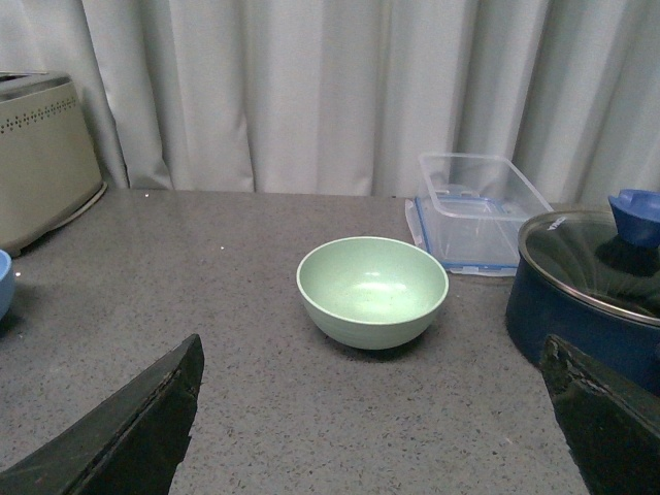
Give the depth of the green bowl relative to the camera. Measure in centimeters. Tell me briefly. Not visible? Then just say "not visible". Roughly 42.5 cm from the viewpoint.
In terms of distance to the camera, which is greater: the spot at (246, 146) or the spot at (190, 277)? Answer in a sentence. The spot at (246, 146) is deeper.
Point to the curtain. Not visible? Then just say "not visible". (310, 93)
